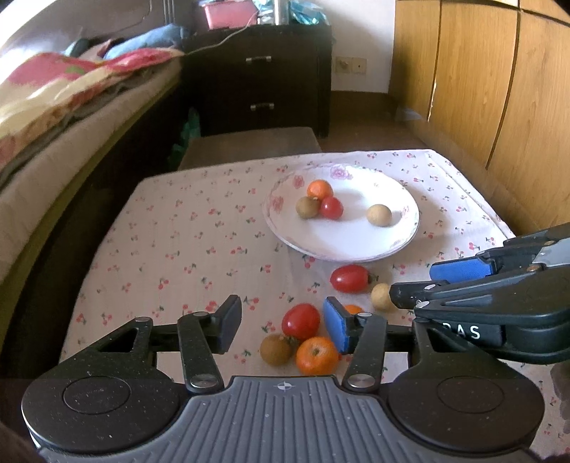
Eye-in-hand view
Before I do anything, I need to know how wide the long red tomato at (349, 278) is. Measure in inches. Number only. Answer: 1.5
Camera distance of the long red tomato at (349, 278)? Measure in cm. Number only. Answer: 24.5
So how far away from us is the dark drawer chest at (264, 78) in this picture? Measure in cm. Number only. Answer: 87.3
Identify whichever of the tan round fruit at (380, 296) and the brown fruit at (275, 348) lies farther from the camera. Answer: tan round fruit
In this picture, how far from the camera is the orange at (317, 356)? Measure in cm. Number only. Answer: 19.2
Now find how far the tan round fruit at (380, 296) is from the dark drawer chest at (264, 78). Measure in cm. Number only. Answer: 94.0
